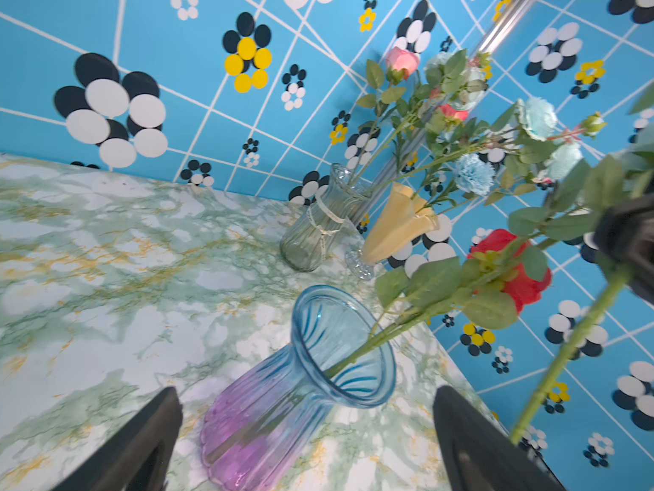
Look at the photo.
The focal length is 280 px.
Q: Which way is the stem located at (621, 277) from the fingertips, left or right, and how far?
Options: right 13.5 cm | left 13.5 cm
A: right 13.5 cm
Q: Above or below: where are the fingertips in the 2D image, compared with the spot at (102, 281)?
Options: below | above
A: below
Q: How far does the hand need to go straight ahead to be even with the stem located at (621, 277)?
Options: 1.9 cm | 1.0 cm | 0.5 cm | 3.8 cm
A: 3.8 cm
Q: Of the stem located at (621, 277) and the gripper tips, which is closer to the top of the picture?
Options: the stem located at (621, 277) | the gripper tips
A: the stem located at (621, 277)
